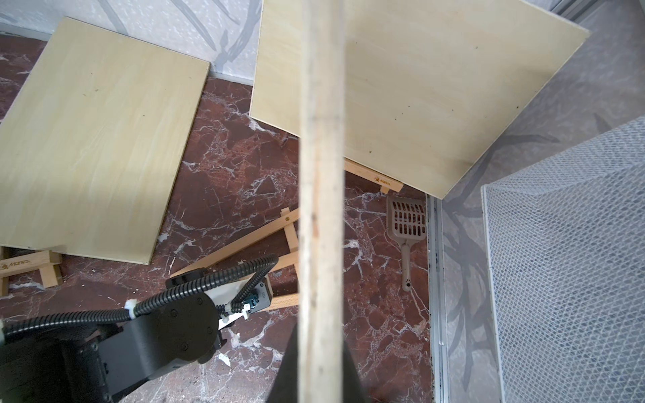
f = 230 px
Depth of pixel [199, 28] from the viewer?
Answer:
Close to 48.3 cm.
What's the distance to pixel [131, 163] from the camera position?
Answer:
Its depth is about 45.2 cm.
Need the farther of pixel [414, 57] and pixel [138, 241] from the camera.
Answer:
Pixel [138, 241] is further away.
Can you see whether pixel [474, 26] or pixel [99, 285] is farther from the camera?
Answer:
The more distant is pixel [99, 285].
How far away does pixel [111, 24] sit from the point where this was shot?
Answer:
Approximately 49.5 cm.
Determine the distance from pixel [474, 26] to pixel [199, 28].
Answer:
~51.3 cm
